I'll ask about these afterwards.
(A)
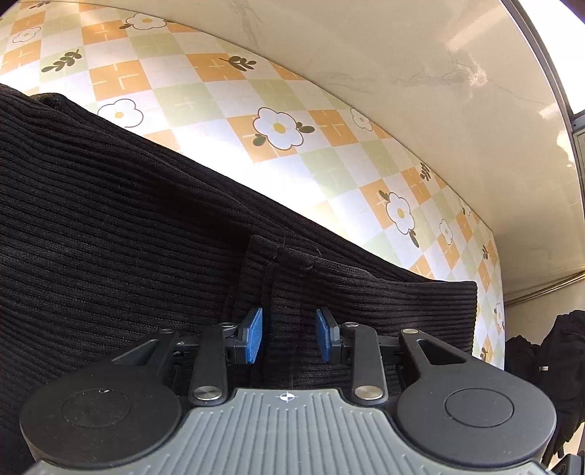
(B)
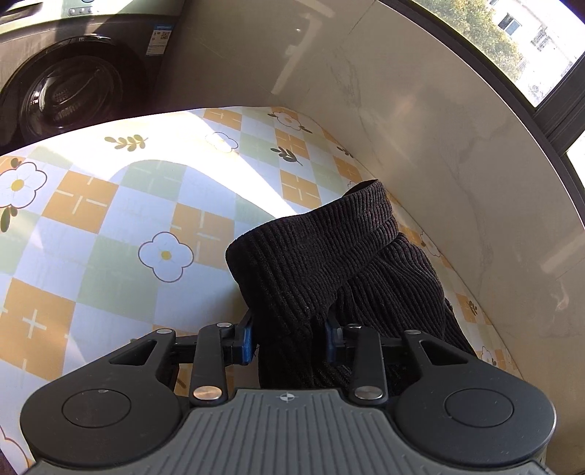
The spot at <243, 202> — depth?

256mm

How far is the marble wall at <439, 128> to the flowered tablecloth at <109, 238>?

470mm

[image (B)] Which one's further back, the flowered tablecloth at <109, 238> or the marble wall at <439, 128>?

the marble wall

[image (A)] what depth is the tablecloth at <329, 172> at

280mm

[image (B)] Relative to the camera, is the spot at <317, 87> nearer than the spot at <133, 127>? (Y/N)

N

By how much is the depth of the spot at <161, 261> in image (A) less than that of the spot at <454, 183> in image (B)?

249mm

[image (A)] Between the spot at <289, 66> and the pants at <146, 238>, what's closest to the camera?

the pants at <146, 238>

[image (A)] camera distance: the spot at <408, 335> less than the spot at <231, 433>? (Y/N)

N

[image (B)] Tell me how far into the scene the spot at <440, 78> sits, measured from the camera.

328mm

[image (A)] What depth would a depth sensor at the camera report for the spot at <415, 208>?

339mm

